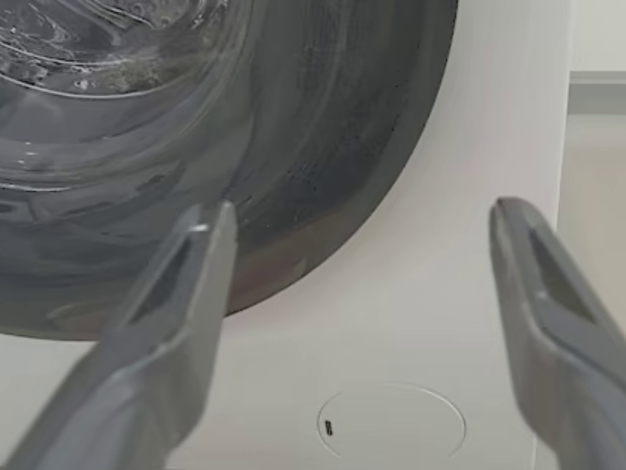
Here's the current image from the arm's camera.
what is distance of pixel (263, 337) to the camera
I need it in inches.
About 21.4 inches.
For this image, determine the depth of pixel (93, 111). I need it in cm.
About 46.4 centimetres.
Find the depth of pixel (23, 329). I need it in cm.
About 50.9 centimetres.
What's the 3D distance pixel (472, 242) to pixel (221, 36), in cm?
About 20.3 centimetres.
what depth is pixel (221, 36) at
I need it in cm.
About 41.6 centimetres.
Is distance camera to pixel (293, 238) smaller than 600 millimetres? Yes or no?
Yes.
